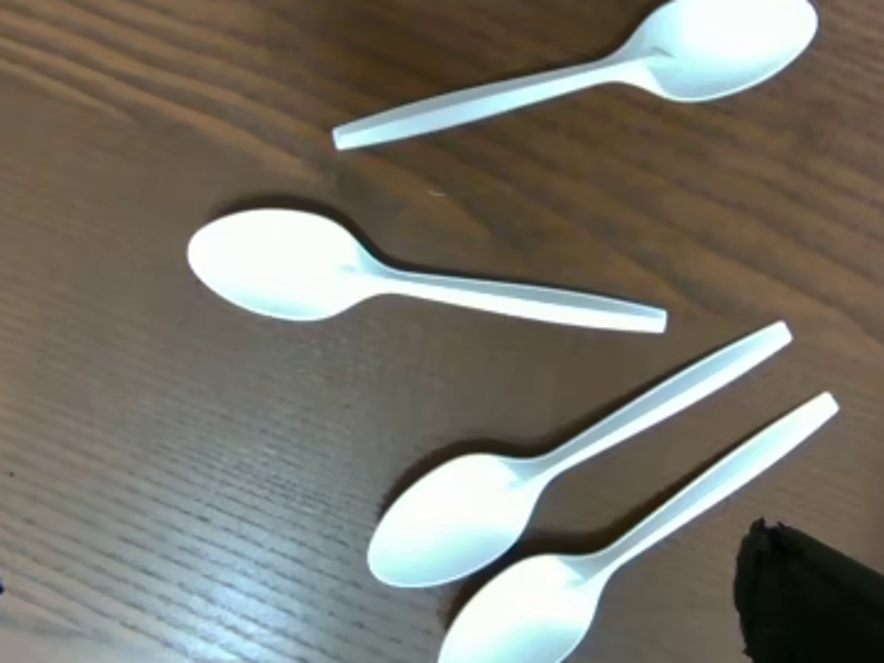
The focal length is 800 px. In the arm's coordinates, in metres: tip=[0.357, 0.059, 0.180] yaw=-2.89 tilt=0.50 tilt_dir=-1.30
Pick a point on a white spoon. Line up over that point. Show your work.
White spoon: at (522, 627)
Going straight down, the gripper lands at: (356, 402)
Gap right in the picture ≈ 0.060 m
Gap up in the picture ≈ -0.077 m
Picture right, in the arm's axes = (cos(yaw), sin(yaw)) = (cos(-2.89), sin(-2.89)) = (-0.969, -0.249)
Picture up, in the arm's axes = (-sin(yaw), cos(yaw)) = (0.249, -0.969)
Move = gap right × picture right + gap up × picture up = 0.060 × (-0.969, -0.249) + (-0.077) × (0.249, -0.969) = (-0.077, 0.060) m
Target = tip + move = (0.357, 0.059) + (-0.077, 0.060) = (0.280, 0.119) m
Length of the move = √((-0.077)² + 0.060²) = 0.098 m
Already lined up (within 0.02 m)? 0.098 ≥ 0.02, so no
